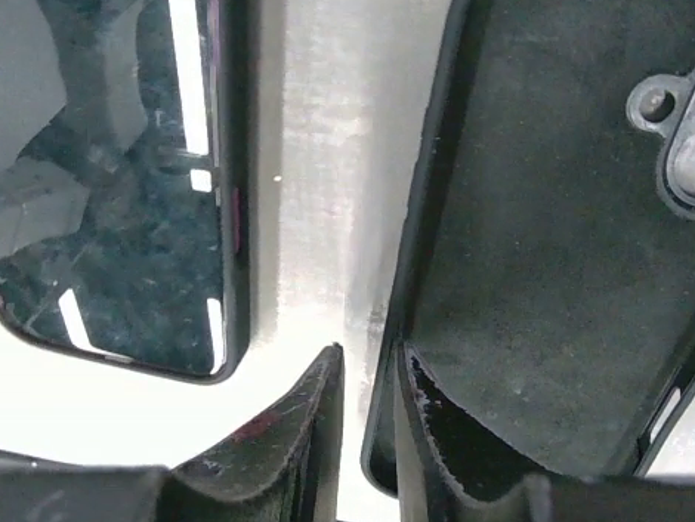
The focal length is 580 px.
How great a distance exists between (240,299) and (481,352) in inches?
2.54

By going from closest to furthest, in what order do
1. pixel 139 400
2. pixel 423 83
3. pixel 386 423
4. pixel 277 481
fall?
1. pixel 277 481
2. pixel 423 83
3. pixel 386 423
4. pixel 139 400

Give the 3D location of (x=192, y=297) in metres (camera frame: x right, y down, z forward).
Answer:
(-0.039, 0.010, 0.151)

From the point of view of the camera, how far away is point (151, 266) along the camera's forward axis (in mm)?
149

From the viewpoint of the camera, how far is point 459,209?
0.131m

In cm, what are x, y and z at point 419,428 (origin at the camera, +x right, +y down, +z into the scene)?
(1.1, 2.7, 9.1)

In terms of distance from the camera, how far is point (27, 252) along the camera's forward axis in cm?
15.6

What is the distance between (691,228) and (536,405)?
0.062 meters

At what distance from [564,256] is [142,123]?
99 mm

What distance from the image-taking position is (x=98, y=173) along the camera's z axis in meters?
0.138

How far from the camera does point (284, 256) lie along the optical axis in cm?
15.2

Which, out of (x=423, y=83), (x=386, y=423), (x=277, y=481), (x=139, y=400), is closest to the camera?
(x=277, y=481)

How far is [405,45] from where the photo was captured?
0.119 meters

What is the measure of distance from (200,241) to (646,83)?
0.103 meters

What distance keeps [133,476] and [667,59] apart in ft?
0.382

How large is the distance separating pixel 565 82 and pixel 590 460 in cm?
10.8

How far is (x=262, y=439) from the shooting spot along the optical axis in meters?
0.086

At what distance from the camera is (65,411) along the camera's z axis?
0.208m

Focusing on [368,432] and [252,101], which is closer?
[252,101]

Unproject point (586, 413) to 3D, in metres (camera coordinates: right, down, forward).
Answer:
(0.065, 0.042, 0.153)

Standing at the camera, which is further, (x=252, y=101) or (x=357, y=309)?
(x=357, y=309)

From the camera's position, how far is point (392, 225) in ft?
0.461

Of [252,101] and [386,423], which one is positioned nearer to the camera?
[252,101]
